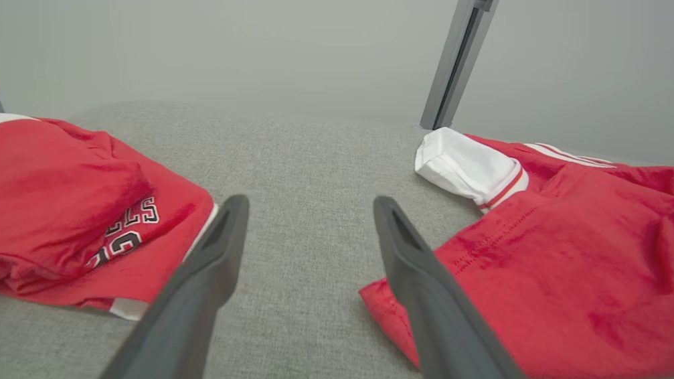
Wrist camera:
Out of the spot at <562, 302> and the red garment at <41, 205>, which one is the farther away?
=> spot at <562, 302>
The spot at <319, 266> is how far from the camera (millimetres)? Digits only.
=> 203
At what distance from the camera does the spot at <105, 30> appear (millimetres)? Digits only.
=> 600
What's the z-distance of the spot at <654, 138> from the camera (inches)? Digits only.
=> 27.1
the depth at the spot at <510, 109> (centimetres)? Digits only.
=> 67.8
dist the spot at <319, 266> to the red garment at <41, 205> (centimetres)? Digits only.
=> 15.9
